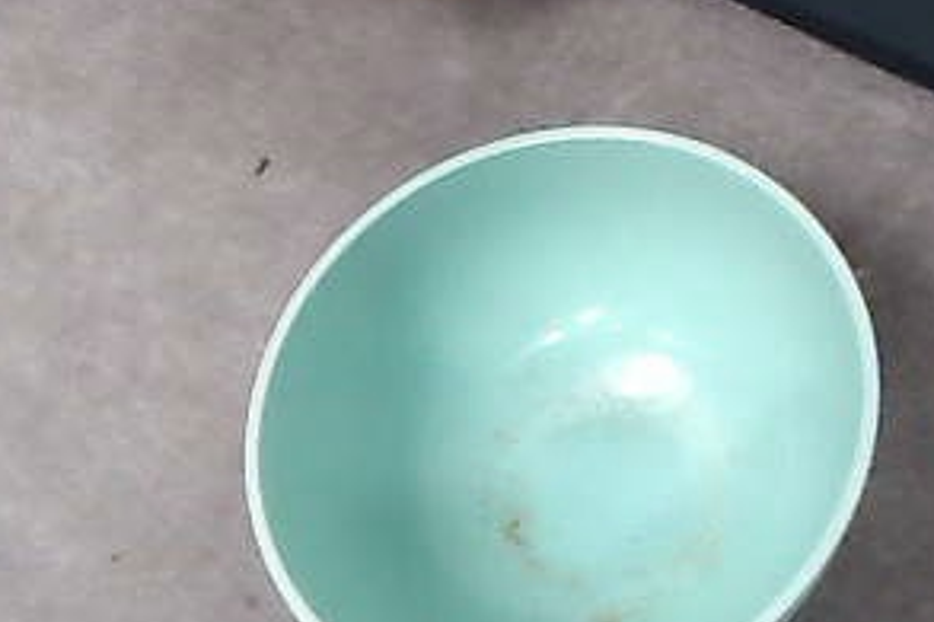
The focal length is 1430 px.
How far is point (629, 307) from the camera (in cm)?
31.4
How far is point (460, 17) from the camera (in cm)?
38.0
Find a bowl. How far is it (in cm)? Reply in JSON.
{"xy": [559, 429], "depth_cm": 32.3}
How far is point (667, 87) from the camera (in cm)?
34.8
